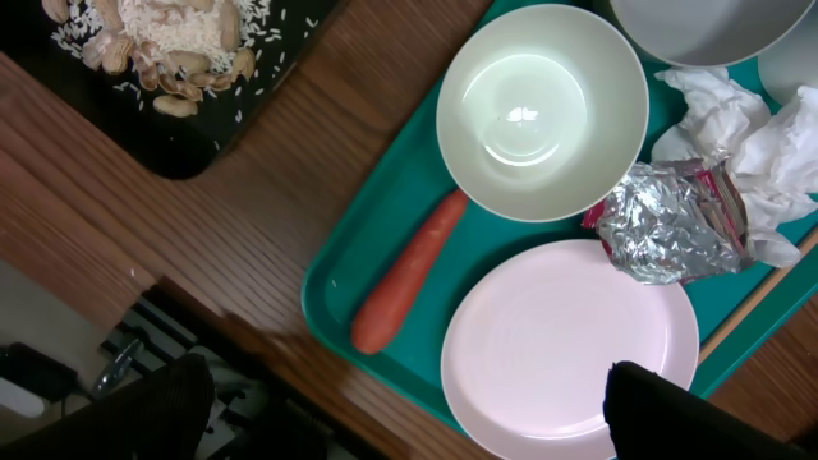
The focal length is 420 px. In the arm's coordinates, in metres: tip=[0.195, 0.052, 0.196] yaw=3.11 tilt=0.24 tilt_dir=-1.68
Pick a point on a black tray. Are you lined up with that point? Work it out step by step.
Black tray: pixel (177, 146)
Spot straight below the gripper: (403, 215)
Error right in the picture ~ -0.155 m
Error up in the picture ~ 0.046 m
Picture right, in the arm's axes = (cos(yaw), sin(yaw)) = (cos(3.11), sin(3.11)) = (-1.000, 0.032)
Picture up, in the arm's axes = (-sin(yaw), cos(yaw)) = (-0.032, -1.000)
Move = error right * picture right + error up * picture up = -0.155 * (-1.000, 0.032) + 0.046 * (-0.032, -1.000) = (0.154, -0.051) m
Goal = tip + move = (0.195, 0.052) + (0.154, -0.051) = (0.349, 0.001) m
Distance to move = sqrt(0.154**2 + (-0.051)**2) = 0.162 m
Lined up (within 0.02 m)? 0.162 >= 0.02, so no
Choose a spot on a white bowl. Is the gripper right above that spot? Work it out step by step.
White bowl: pixel (543, 100)
Spot straight below the gripper: (403, 215)
Error right in the picture ~ 0.091 m
Error up in the picture ~ 0.079 m
Picture right, in the arm's axes = (cos(yaw), sin(yaw)) = (cos(3.11), sin(3.11)) = (-1.000, 0.032)
Picture up, in the arm's axes = (-sin(yaw), cos(yaw)) = (-0.032, -1.000)
Move = error right * picture right + error up * picture up = 0.091 * (-1.000, 0.032) + 0.079 * (-0.032, -1.000) = (-0.094, -0.076) m
Goal = tip + move = (0.195, 0.052) + (-0.094, -0.076) = (0.101, -0.024) m
Distance to move = sqrt((-0.094)**2 + (-0.076)**2) = 0.121 m
Lined up (within 0.02 m)? 0.121 >= 0.02, so no
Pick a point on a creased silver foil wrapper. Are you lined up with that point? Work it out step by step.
Creased silver foil wrapper: pixel (671, 224)
Spot straight below the gripper: (403, 215)
Error right in the picture ~ 0.161 m
Error up in the picture ~ 0.005 m, ignoring height (the point only appears below the landing spot because of the viewpoint)
Picture right, in the arm's axes = (cos(yaw), sin(yaw)) = (cos(3.11), sin(3.11)) = (-1.000, 0.032)
Picture up, in the arm's axes = (-sin(yaw), cos(yaw)) = (-0.032, -1.000)
Move = error right * picture right + error up * picture up = 0.161 * (-1.000, 0.032) + 0.005 * (-0.032, -1.000) = (-0.161, 0.000) m
Goal = tip + move = (0.195, 0.052) + (-0.161, 0.000) = (0.034, 0.052) m
Distance to move = sqrt((-0.161)**2 + 0.000**2) = 0.161 m
Lined up (within 0.02 m)? 0.161 >= 0.02, so no
